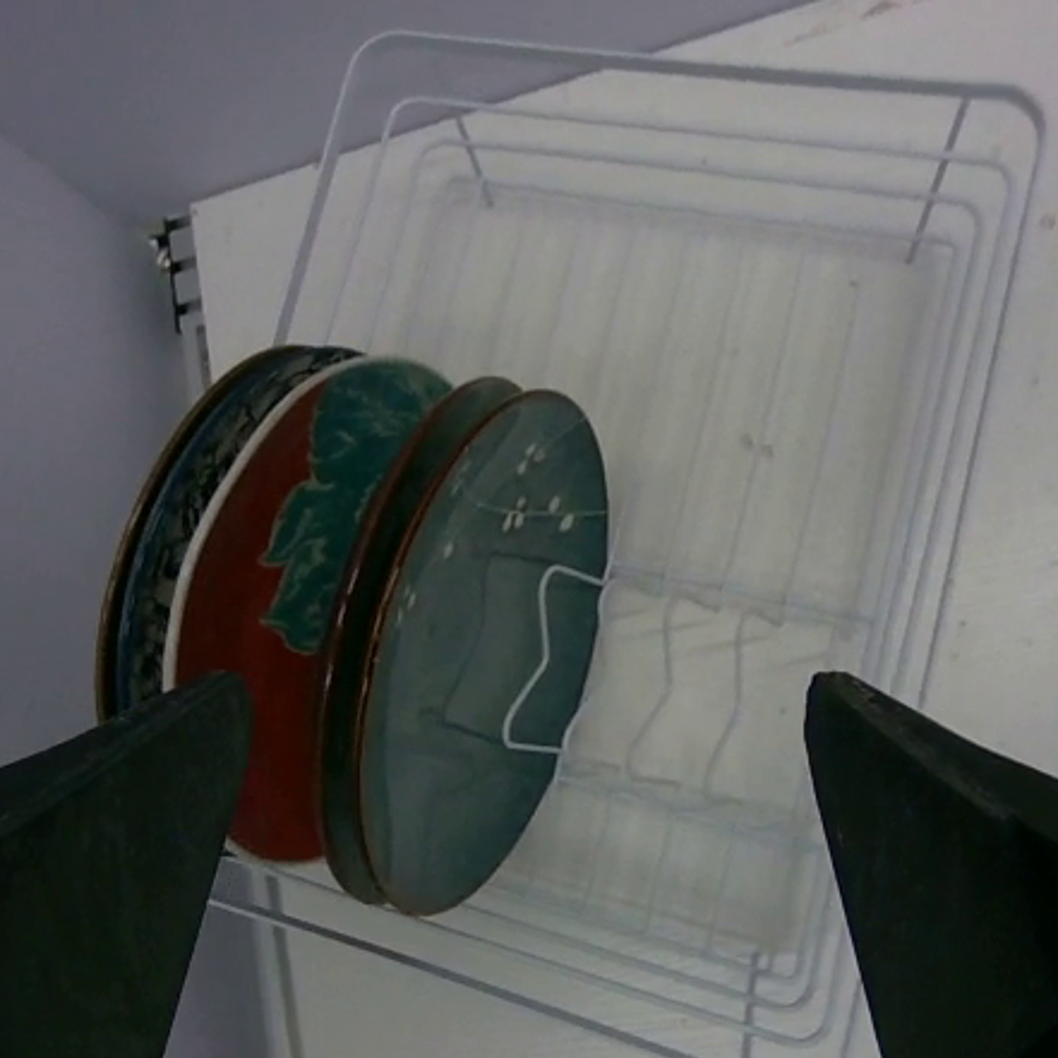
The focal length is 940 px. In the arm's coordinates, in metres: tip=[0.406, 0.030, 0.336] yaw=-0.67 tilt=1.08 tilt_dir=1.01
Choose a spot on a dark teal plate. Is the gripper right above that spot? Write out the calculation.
Dark teal plate: at (519, 505)
Where the gripper would land: (689, 738)
Error right in the image ≈ -0.056 m
Error up in the image ≈ 0.091 m
Image right, in the arm's axes = (cos(yaw), sin(yaw)) = (cos(-0.67), sin(-0.67)) = (0.784, -0.621)
Image up, in the arm's axes = (-sin(yaw), cos(yaw)) = (0.621, 0.784)
Move = error right · image right + error up · image up = -0.056 · (0.784, -0.621) + 0.091 · (0.621, 0.784) = (0.013, 0.106) m
Target = tip + move = (0.406, 0.030) + (0.013, 0.106) = (0.419, 0.136) m
Length of the move = √(0.013² + 0.106²) = 0.107 m
Lined up (within 0.02 m)? 0.107 ≥ 0.02, so no
